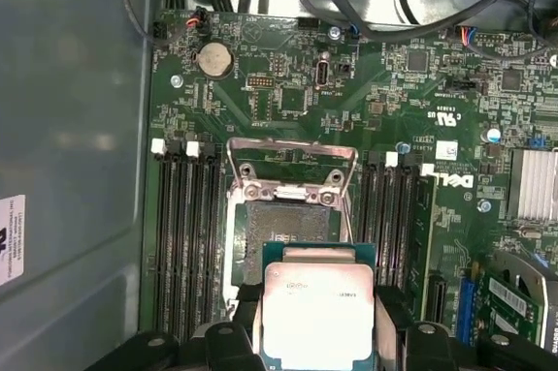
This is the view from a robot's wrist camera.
Input: Would the claim that the coin battery seen at (214, 58) is larger than the finned heat sink seen at (555, 182) be incorrect for the real objects?
[A] yes
[B] no
Output: A
Input: If the camera were pointing due south, would the coin battery seen at (214, 58) be west or east of the cpu?
[A] west
[B] east
Output: B
Input: If fog creeps into the image from the bottom edge, which of the cpu or the coin battery seen at (214, 58) is swallowed first?
[A] the coin battery
[B] the cpu
Output: B
Input: If this photo were mirrored horizontally, would the coin battery seen at (214, 58) appear to the left or right of the cpu?
[A] right
[B] left
Output: A
Input: Measuring distance in pixels from the image's bottom edge, which of the coin battery seen at (214, 58) or the cpu is farther?
[A] the coin battery
[B] the cpu
Output: A
Input: Sorting objects by depth in ascending order, with depth measured from the camera, which comes last, the coin battery seen at (214, 58) or the cpu?
[A] the cpu
[B] the coin battery
Output: B
